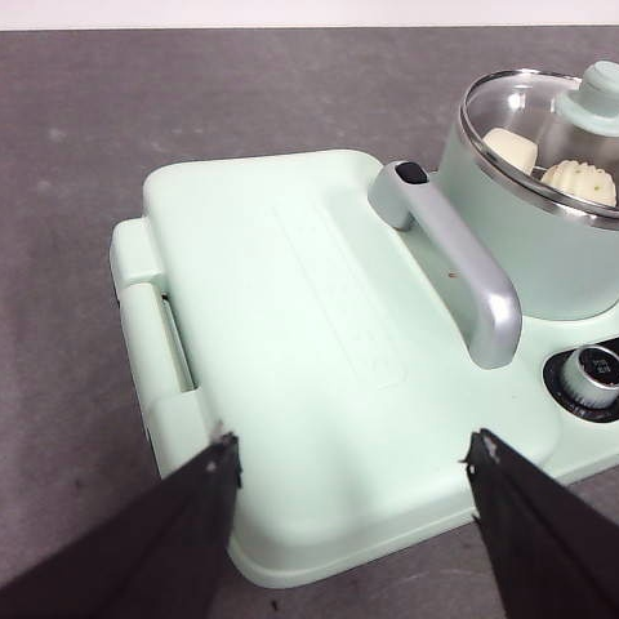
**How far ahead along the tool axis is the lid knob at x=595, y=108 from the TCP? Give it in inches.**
10.8 in.

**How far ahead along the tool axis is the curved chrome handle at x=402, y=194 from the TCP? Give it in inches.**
9.3 in.

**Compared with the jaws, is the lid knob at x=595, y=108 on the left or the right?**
Right.

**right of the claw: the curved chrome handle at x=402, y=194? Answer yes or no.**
Yes.

